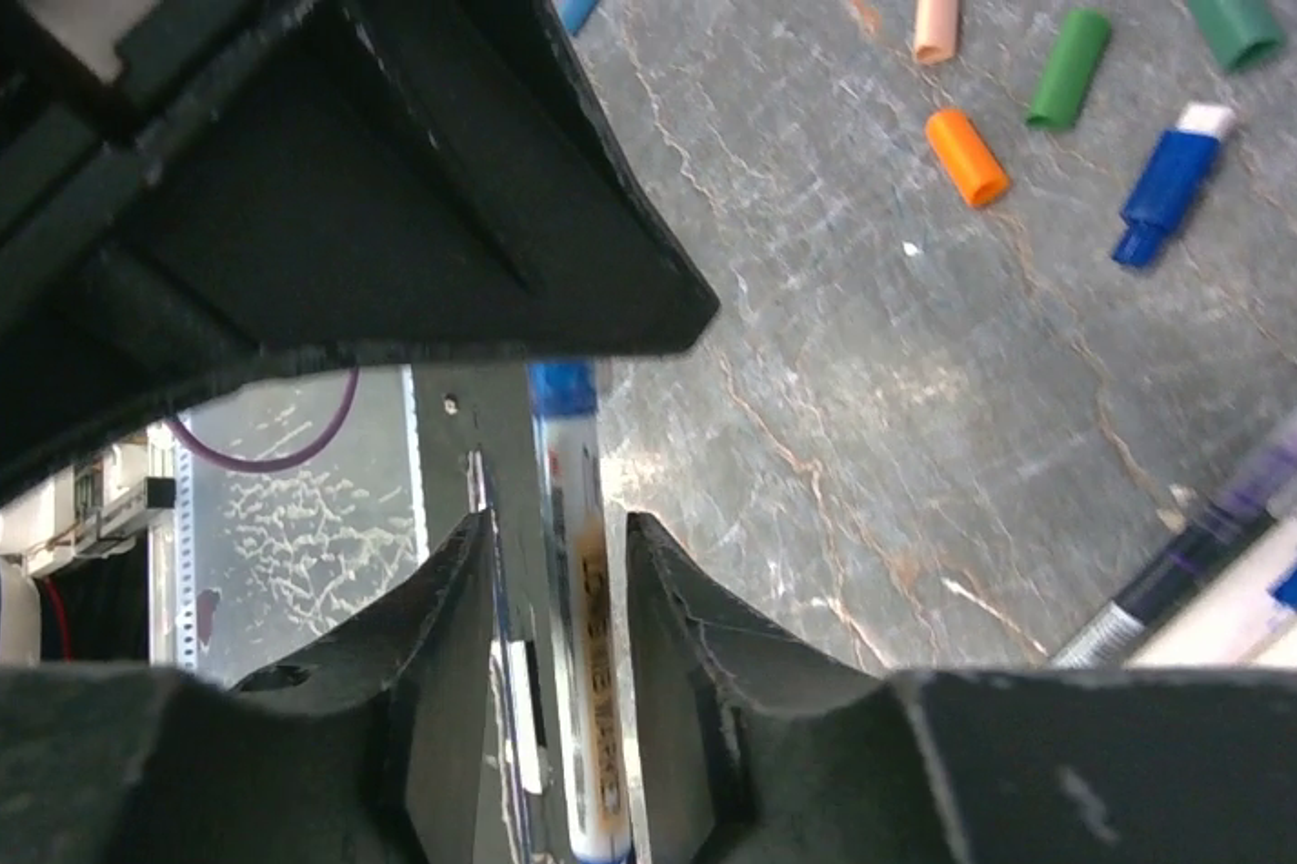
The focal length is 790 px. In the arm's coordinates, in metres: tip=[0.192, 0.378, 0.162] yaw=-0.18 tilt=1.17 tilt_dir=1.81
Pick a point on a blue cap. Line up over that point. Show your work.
Blue cap: pixel (564, 399)
Going straight down, the gripper lands at: (882, 526)
Error right in the image ≈ 0.013 m, after correcting for the viewing angle (in raw pixels, the point is left of the landing spot)
Error up in the image ≈ 0.022 m
Image right, in the arm's axes = (cos(yaw), sin(yaw)) = (cos(-0.18), sin(-0.18)) = (0.984, -0.179)
Image up, in the arm's axes = (-sin(yaw), cos(yaw)) = (0.179, 0.984)
Move = error right × image right + error up × image up = 0.013 × (0.984, -0.179) + 0.022 × (0.179, 0.984) = (0.017, 0.019) m
New position = tip + move = (0.192, 0.378) + (0.017, 0.019) = (0.209, 0.397) m
Distance to move = √(0.017² + 0.019²) = 0.025 m
Lined up already (within 0.02 m)? 0.025 ≥ 0.02, so no
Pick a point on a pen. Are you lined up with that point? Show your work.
Pen: pixel (1234, 517)
Going straight down, the gripper lands at: (882, 526)
Error right in the image ≈ 0.091 m
Error up in the image ≈ 0.003 m
Image right, in the arm's axes = (cos(yaw), sin(yaw)) = (cos(-0.18), sin(-0.18)) = (0.984, -0.179)
Image up, in the arm's axes = (-sin(yaw), cos(yaw)) = (0.179, 0.984)
Move = error right × image right + error up × image up = 0.091 × (0.984, -0.179) + 0.003 × (0.179, 0.984) = (0.090, -0.013) m
New position = tip + move = (0.192, 0.378) + (0.090, -0.013) = (0.282, 0.365) m
Distance to move = √(0.090² + (-0.013)²) = 0.091 m
Lined up (within 0.02 m)? 0.091 ≥ 0.02, so no
